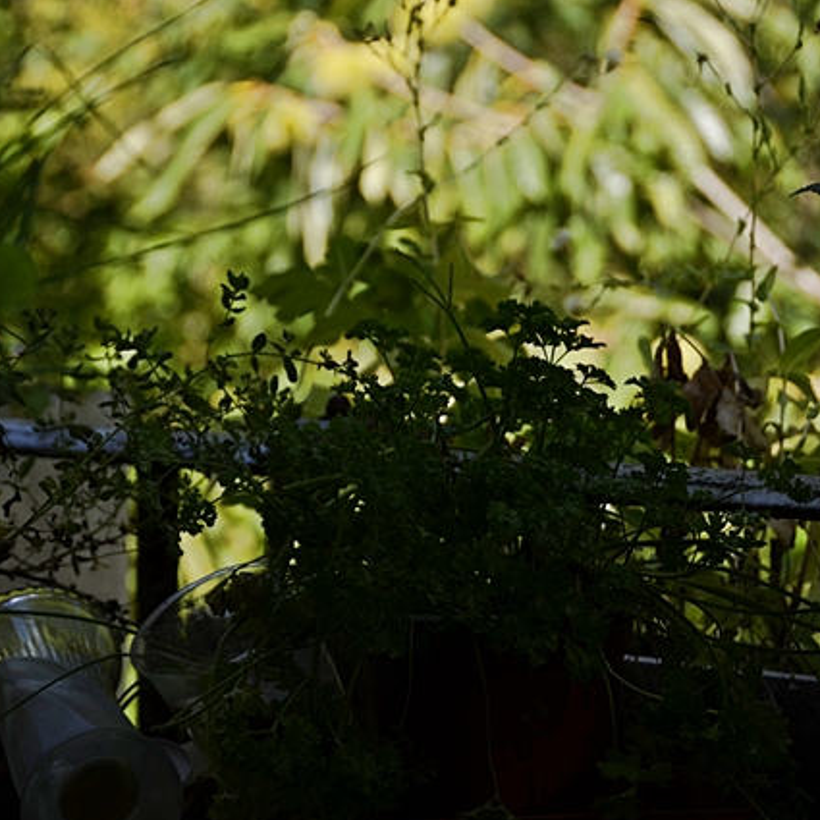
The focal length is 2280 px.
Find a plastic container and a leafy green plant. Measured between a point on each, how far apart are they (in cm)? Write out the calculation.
Plastic container: pixel (83, 757), depth: about 109.2 cm
Leafy green plant: pixel (454, 572), depth: about 103.5 cm
Offset across the image: about 20.0 cm
Depth offset = 109.2 - 103.5 = 5.7 cm
Total distance = sqrt(offset across the image^2 + depth offset^2) = sqrt(20.0^2 + 5.7^2) = 20.8 cm
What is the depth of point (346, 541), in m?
1.047
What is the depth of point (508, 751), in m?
1.069
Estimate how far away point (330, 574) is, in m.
1.031
